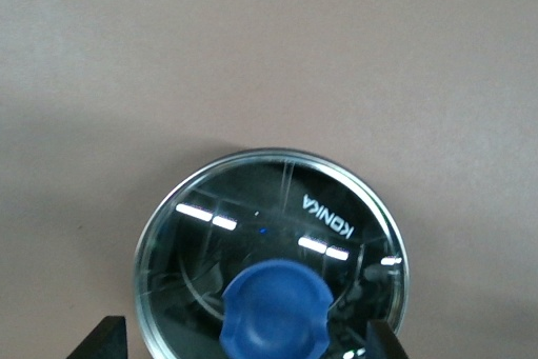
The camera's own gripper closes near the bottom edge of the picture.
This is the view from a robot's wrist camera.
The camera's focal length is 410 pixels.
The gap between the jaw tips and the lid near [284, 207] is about 11.6 centimeters.
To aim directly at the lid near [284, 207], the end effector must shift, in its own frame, up.
